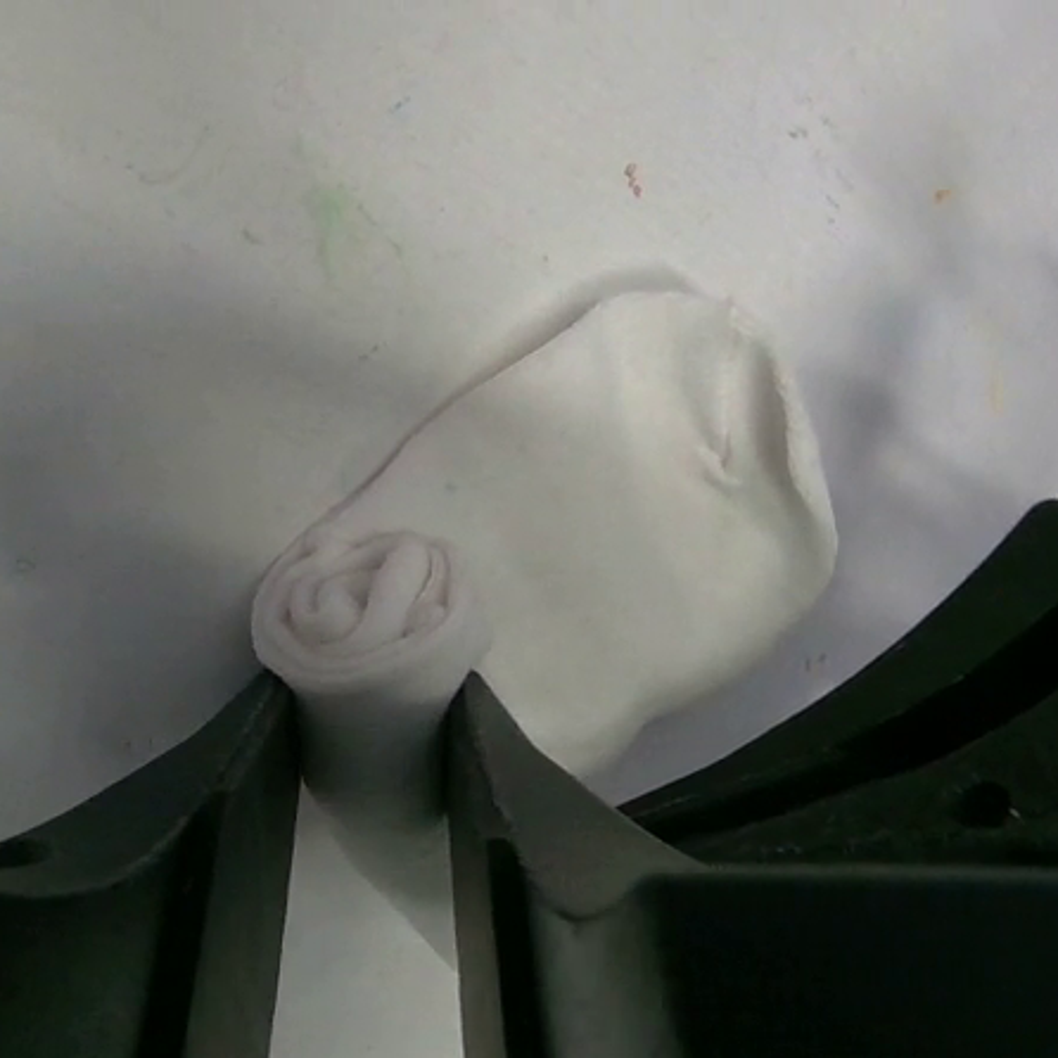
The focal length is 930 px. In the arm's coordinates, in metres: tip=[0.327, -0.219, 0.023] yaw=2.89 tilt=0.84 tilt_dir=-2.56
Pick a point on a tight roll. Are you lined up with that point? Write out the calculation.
Tight roll: at (368, 613)
Where the gripper would land if it went straight down: (374, 685)
Error right in the picture ≈ -0.003 m
Error up in the picture ≈ 0.014 m
Picture right, in the arm's axes = (cos(yaw), sin(yaw)) = (cos(2.89), sin(2.89)) = (-0.969, 0.249)
Picture up, in the arm's axes = (-sin(yaw), cos(yaw)) = (-0.249, -0.969)
Move = error right × picture right + error up × picture up = -0.003 × (-0.969, 0.249) + 0.014 × (-0.249, -0.969) = (-0.001, -0.014) m
New position = tip + move = (0.327, -0.219) + (-0.001, -0.014) = (0.326, -0.233) m
Distance to move = √((-0.001)² + (-0.014)²) = 0.014 m
Lined up (within 0.02 m)? 0.014 < 0.02, so yes
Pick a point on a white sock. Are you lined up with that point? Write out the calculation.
White sock: at (653, 511)
Where the gripper would land if it went straight down: (374, 685)
Error right in the picture ≈ 0.068 m
Error up in the picture ≈ 0.020 m
Picture right, in the arm's axes = (cos(yaw), sin(yaw)) = (cos(2.89), sin(2.89)) = (-0.969, 0.249)
Picture up, in the arm's axes = (-sin(yaw), cos(yaw)) = (-0.249, -0.969)
Move = error right × picture right + error up × picture up = 0.068 × (-0.969, 0.249) + 0.020 × (-0.249, -0.969) = (-0.071, -0.002) m
New position = tip + move = (0.327, -0.219) + (-0.071, -0.002) = (0.256, -0.221) m
Distance to move = √((-0.071)² + (-0.002)²) = 0.071 m
Lined up (within 0.02 m)? 0.071 ≥ 0.02, so no
